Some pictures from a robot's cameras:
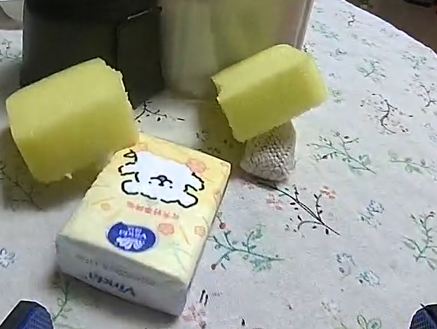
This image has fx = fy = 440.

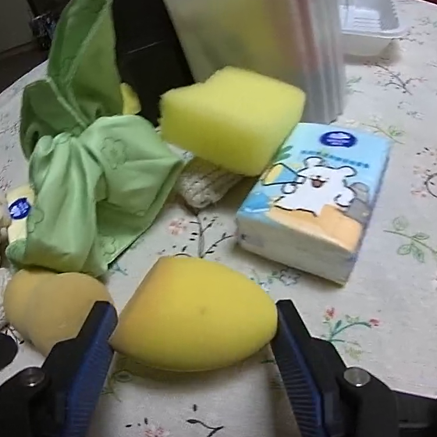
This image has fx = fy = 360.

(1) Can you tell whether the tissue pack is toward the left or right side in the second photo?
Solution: right
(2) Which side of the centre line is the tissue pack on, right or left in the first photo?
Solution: left
